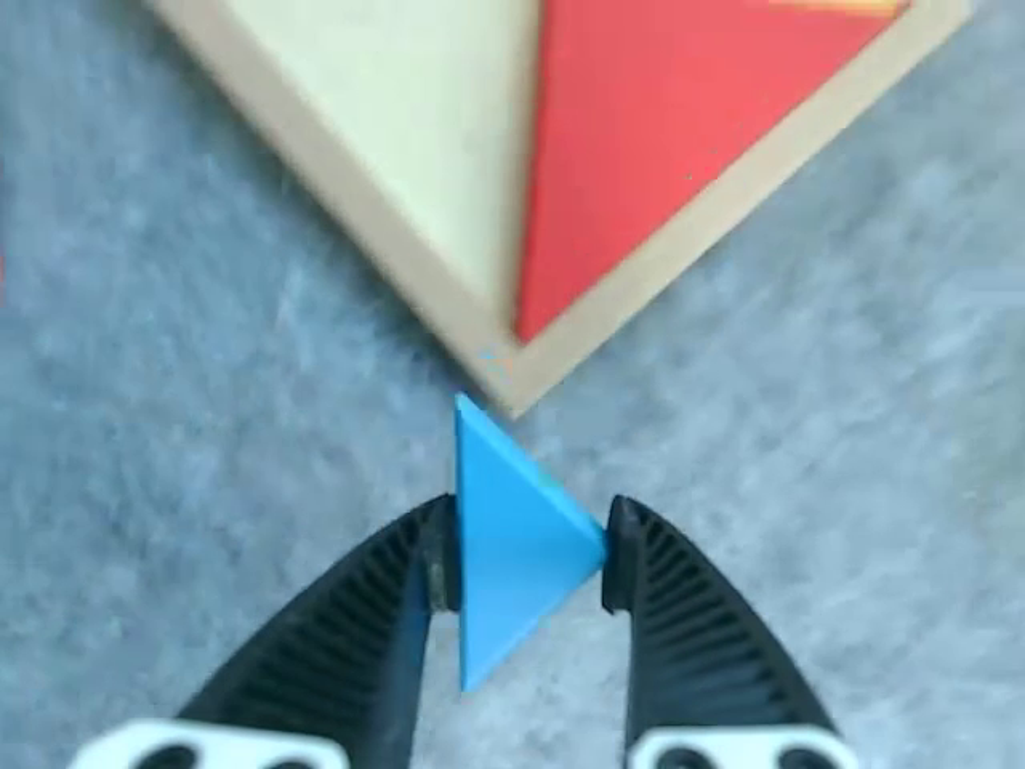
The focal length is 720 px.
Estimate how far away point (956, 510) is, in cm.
17.0
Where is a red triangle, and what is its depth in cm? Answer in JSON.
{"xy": [673, 128], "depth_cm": 13.8}
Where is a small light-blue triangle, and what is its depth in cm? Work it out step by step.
Location: (508, 564)
Edges: (460, 543), (604, 540)
Span in the image = sqrt((604 - 460)^2 + (543 - 540)^2) = 144 px
Actual span: about 2.5 cm
Distance from the camera = focal length * actual span / span in the image = 720 * 2.5 / 144 = 12.5 cm
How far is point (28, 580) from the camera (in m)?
0.146
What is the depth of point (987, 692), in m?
0.179
